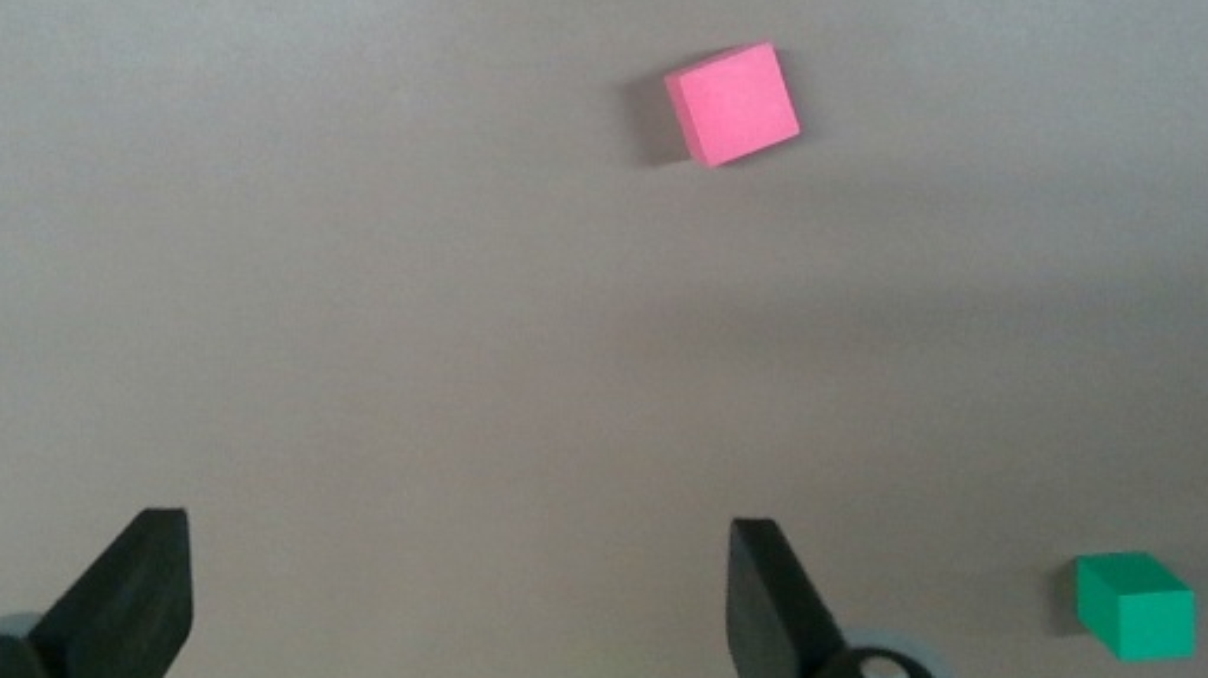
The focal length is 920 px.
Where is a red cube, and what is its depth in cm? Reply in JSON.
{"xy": [734, 102], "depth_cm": 55.8}
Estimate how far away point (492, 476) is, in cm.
66.1
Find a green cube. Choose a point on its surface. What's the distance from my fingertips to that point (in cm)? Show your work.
Where the fingertips would meet: at (460, 569), depth ~ 16.4 cm
Green cube: at (1133, 605), depth ~ 61.3 cm
Forward = object depth - fingertip depth = 61.3 - 16.4 = 44.9 cm
Right of the fingertips ~ 42.6 cm
Down from the fingertips ~ 19.7 cm
Distance = sqrt(forward**2 + right**2 + down**2) = sqrt(44.9**2 + 42.6**2 + 19.7**2) = 65.0 cm
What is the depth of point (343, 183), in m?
0.629
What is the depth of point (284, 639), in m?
0.687
